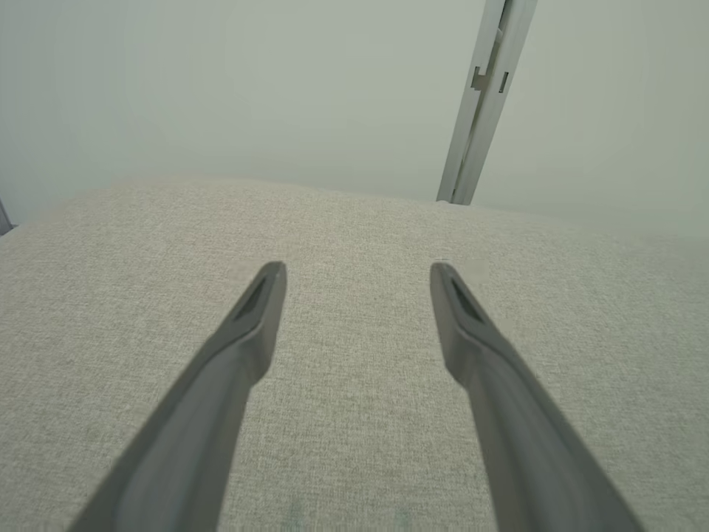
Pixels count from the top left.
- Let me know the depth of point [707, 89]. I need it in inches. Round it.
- I'd say 24 inches.
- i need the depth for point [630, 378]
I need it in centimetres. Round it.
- I'd say 24 centimetres.
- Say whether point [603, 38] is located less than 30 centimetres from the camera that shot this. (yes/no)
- no
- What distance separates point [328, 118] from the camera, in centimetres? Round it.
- Depth: 65 centimetres.
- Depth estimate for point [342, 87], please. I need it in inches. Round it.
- It's 24 inches away.
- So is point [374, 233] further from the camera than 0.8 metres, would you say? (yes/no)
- no
